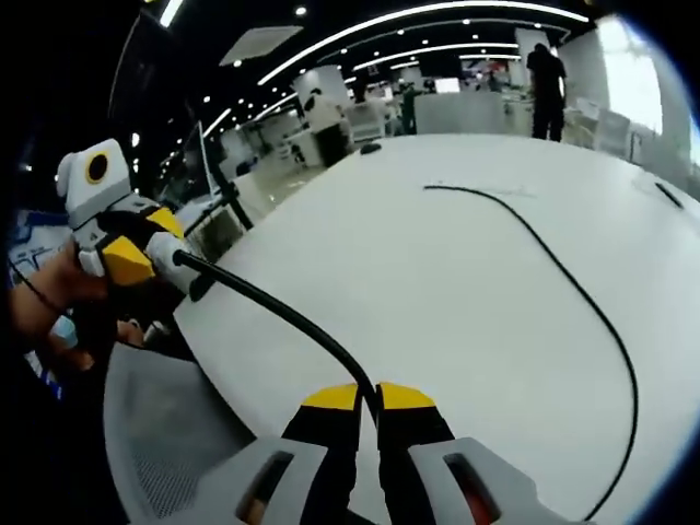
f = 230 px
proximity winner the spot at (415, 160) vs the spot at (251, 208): the spot at (415, 160)
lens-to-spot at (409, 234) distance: 39 cm
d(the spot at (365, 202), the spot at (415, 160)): 30 cm
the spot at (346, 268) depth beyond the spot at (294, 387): 13 cm
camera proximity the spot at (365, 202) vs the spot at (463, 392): the spot at (463, 392)
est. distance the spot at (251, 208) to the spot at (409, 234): 197 cm
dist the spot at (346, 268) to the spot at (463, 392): 26 cm
